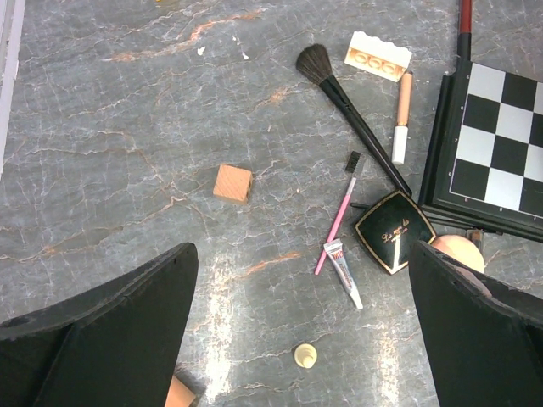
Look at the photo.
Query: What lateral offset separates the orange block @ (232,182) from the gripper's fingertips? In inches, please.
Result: left by 2.6
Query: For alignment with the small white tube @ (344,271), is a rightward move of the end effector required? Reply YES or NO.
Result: YES
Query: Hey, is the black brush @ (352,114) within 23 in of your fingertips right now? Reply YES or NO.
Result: YES
